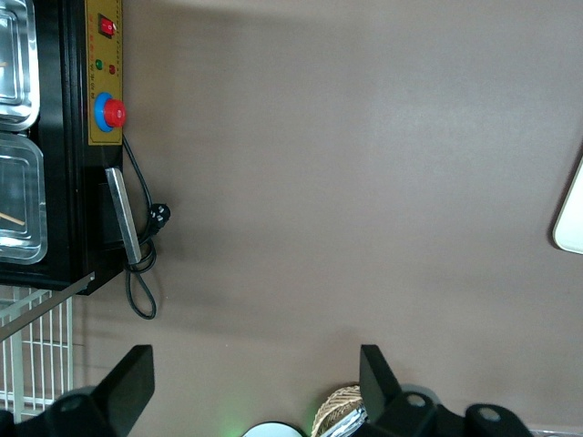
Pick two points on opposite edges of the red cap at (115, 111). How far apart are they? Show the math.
True size: about 3.8 cm
Edge pixels: (115, 99), (115, 127)
Size in pixels = 127 - 99 = 28 px
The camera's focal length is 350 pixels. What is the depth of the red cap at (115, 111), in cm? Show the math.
Depth = focal length * true size / size in pixels = 350 * 3.8 / 28 = 47.5 cm
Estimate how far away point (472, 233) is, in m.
0.598
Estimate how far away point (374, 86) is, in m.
0.547
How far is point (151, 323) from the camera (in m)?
0.664
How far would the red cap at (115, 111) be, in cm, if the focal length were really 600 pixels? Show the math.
Depth = focal length * true size / size in pixels = 600 * 3.8 / 28 = 81.4 cm
